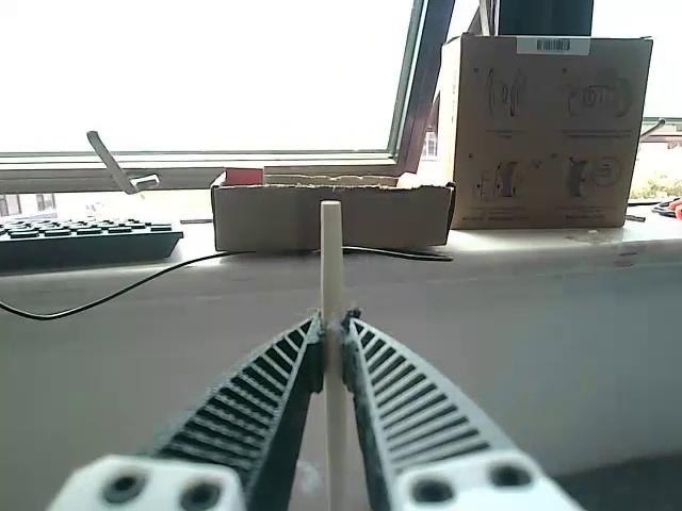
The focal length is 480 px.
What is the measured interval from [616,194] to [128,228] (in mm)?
456

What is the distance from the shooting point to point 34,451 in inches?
14.57

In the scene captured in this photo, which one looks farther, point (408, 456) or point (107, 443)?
point (107, 443)

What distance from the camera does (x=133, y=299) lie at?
33.8cm

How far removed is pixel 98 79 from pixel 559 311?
0.627m

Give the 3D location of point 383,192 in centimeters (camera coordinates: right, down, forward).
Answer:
(3.2, -4.8, 36.4)

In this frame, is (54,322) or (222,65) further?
(222,65)

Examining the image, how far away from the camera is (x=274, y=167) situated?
719mm

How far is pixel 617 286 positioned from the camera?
45.9 cm

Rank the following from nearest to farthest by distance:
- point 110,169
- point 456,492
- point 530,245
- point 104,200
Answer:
point 456,492 < point 530,245 < point 110,169 < point 104,200

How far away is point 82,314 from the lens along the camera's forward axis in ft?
1.129

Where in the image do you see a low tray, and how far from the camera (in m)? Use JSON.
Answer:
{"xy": [269, 220], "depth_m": 0.358}

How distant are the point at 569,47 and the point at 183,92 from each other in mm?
487

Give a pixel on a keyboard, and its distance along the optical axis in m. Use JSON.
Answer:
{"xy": [86, 240], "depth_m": 0.335}

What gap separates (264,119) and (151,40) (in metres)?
0.178

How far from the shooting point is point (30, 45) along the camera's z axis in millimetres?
598

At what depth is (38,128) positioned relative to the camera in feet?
2.138

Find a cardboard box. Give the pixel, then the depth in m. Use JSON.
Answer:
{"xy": [544, 127], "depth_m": 0.463}

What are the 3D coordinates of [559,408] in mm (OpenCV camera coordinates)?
(225, 158, 496)

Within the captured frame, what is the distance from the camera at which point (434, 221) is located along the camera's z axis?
1.249 ft
